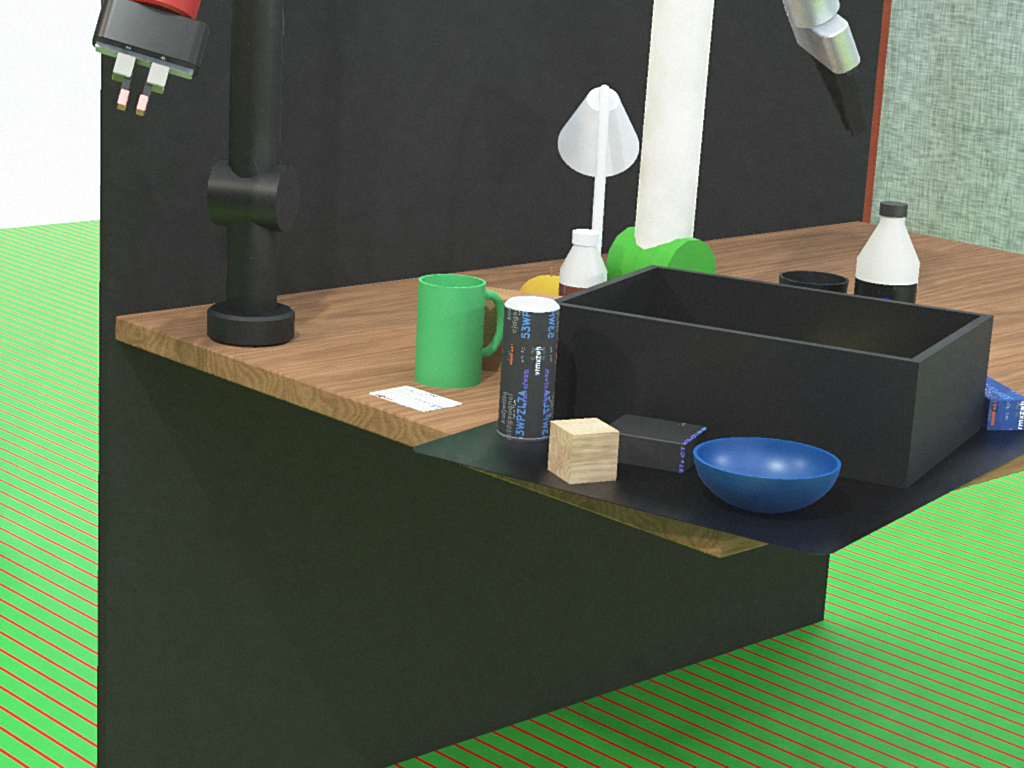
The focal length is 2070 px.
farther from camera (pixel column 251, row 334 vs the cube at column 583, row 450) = pixel column 251, row 334
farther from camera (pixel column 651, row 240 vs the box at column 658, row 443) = pixel column 651, row 240
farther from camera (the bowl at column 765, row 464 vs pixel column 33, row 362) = pixel column 33, row 362
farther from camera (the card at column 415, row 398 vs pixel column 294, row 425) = pixel column 294, row 425
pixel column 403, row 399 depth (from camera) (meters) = 2.12
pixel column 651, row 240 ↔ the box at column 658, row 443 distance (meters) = 0.45
